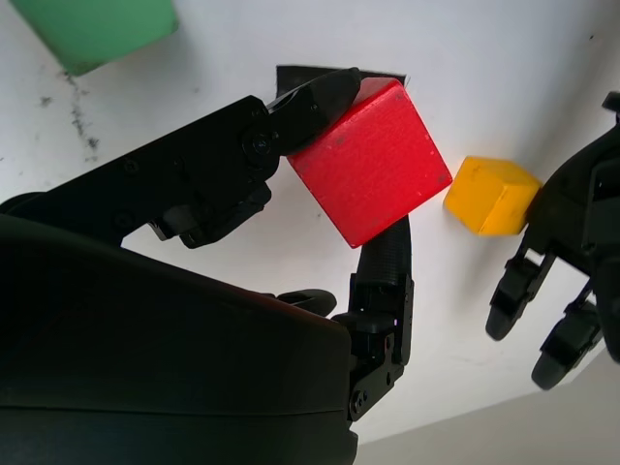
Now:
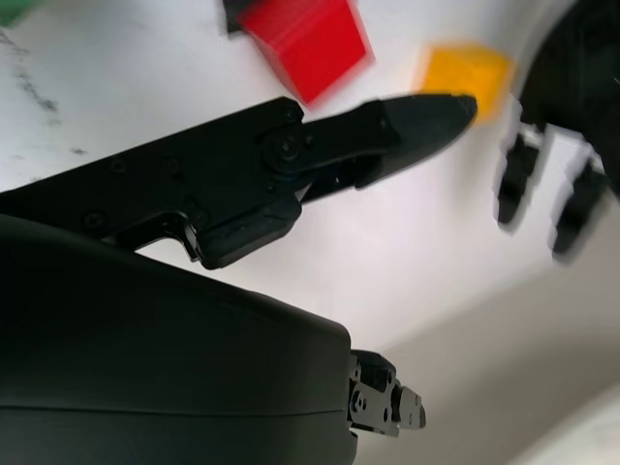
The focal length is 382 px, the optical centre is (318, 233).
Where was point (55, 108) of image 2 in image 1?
[95, 145]
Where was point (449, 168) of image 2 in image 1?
[456, 273]
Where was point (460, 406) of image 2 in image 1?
out of view
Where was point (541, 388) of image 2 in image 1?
out of view
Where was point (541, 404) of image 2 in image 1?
out of view
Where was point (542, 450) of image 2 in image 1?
out of view
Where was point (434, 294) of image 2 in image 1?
[417, 394]
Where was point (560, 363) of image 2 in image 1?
out of view
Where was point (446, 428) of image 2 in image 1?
out of view
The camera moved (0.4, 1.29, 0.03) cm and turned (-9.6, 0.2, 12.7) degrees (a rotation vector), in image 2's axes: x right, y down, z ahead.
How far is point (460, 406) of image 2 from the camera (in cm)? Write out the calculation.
In image 1: out of view, so can't triangulate
Estimated depth: about 94.0 cm
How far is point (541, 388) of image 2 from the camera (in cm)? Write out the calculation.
In image 1: out of view, so can't triangulate
Estimated depth: about 97.8 cm
